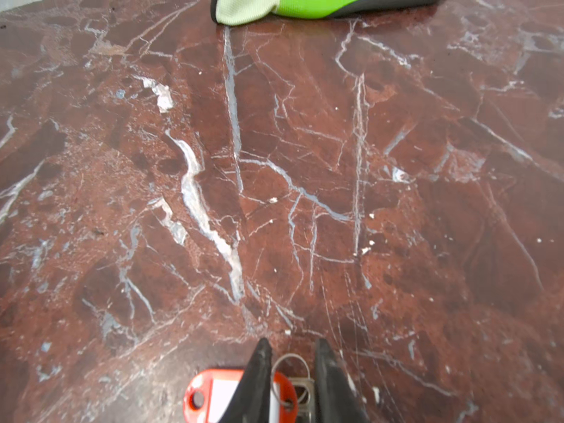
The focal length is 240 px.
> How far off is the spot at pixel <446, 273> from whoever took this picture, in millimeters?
120 millimeters
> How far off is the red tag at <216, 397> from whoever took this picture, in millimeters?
103 millimeters
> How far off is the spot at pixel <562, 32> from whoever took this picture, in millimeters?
195 millimeters
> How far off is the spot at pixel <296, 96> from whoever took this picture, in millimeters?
183 millimeters
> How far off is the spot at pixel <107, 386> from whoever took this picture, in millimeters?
110 millimeters
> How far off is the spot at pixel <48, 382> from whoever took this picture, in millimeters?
113 millimeters
